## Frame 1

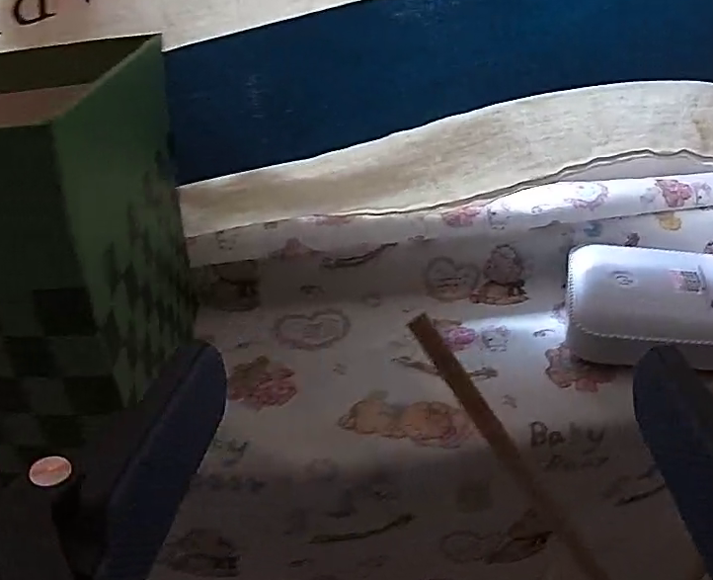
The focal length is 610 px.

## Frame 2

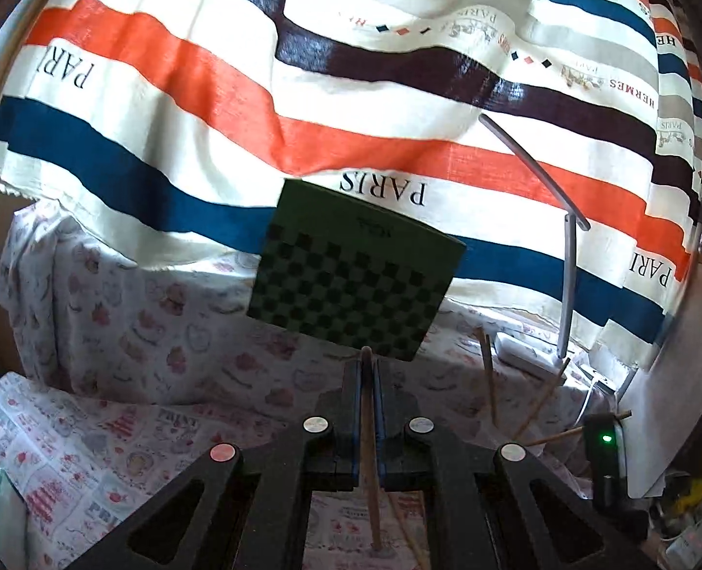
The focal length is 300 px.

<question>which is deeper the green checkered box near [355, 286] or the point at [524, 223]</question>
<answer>It would be the point at [524, 223].</answer>
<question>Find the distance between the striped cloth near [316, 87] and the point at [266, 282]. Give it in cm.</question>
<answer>About 20.7 centimeters.</answer>
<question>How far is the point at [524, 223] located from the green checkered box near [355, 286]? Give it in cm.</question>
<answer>The distance is about 29.7 centimeters.</answer>
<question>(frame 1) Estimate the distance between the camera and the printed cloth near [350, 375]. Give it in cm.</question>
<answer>24.7 centimeters from the camera.</answer>
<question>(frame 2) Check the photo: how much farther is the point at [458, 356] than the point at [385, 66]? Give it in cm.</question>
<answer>8.9 centimeters farther.</answer>
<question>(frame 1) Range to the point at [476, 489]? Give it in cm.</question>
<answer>About 21.6 centimeters.</answer>
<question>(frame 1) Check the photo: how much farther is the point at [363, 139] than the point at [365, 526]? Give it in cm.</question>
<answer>Close to 4.8 centimeters.</answer>
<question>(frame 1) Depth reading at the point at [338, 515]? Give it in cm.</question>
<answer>The point at [338, 515] sits about 21.5 centimeters away.</answer>
